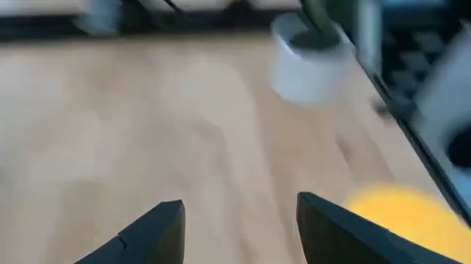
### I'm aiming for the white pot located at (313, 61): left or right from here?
Going by the photo, right.

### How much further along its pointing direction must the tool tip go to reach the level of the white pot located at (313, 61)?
Approx. 12.1 in.

